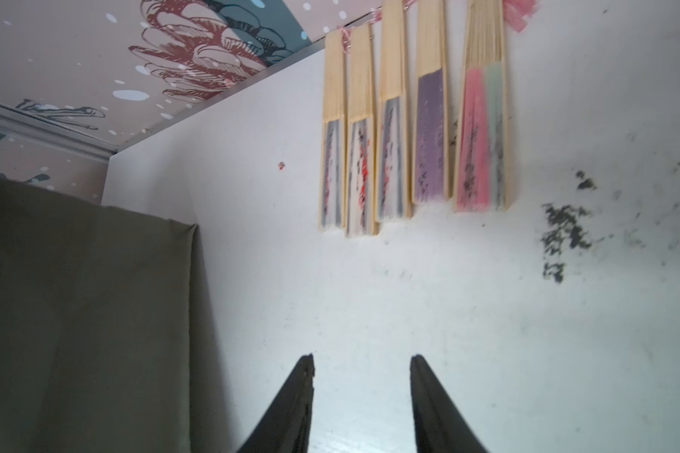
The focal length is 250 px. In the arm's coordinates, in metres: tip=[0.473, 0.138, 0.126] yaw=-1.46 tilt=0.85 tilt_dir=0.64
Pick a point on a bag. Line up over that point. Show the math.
Bag: at (90, 313)
Going straight down, the gripper lands at: (437, 331)
Offset right in the image ≈ -0.289 m
Offset up in the image ≈ 0.007 m
Image right, in the arm's axes = (cos(yaw), sin(yaw)) = (cos(-1.46), sin(-1.46)) = (0.111, -0.994)
Image up, in the arm's axes = (-sin(yaw), cos(yaw)) = (0.994, 0.111)
Move = offset right · image right + offset up · image up = -0.289 · (0.111, -0.994) + 0.007 · (0.994, 0.111) = (-0.025, 0.288) m
Target = tip + move = (0.473, 0.138) + (-0.025, 0.288) = (0.448, 0.426) m
Distance to move = √((-0.025)² + 0.288²) = 0.289 m
Lined up already (within 0.02 m)? 0.289 ≥ 0.02, so no
